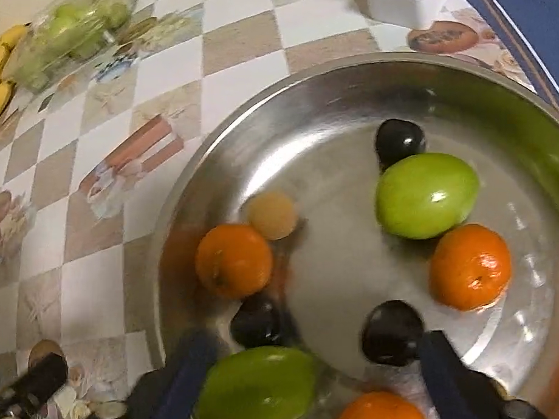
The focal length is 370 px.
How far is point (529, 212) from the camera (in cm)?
16.7
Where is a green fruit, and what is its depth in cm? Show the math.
Pixel: (426, 194)
Edge pixels: (427, 152), (427, 238)
Size in the image = 238 − 152 = 86 px
Physical size ≈ 3.8 cm
Depth = focal length × physical size / size in the image = 370 × 3.8 / 86 = 16.3 cm
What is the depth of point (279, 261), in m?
0.194
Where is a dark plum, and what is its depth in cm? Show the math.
Pixel: (392, 331)
Edge pixels: (384, 364), (400, 301)
Size in the image = √((400 − 384)² + (364 − 301)²) = 65 px
Physical size ≈ 2.8 cm
Depth = focal length × physical size / size in the image = 370 × 2.8 / 65 = 15.9 cm
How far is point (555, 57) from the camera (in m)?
0.195
